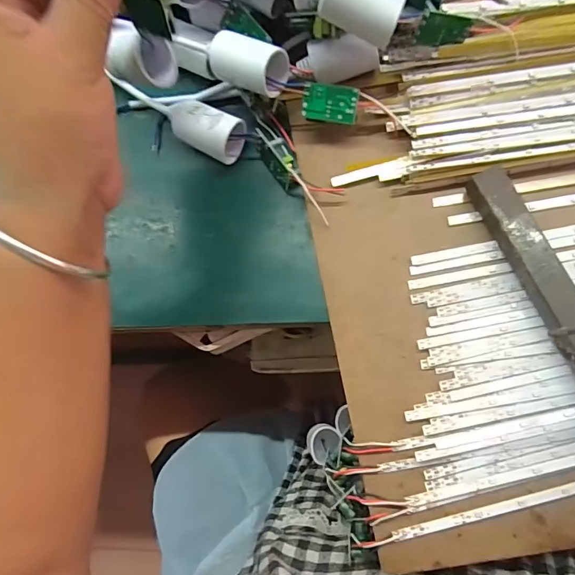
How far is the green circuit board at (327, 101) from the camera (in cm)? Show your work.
Edges: (302, 102), (358, 102)
Actual span ≈ 3.6 cm
Span in pixels = 358 - 302 = 56 px
Focal length ≈ 420 px
Distance = focal length × actual span / span in pixels = 420 × 3.6 / 56 = 27.0 cm
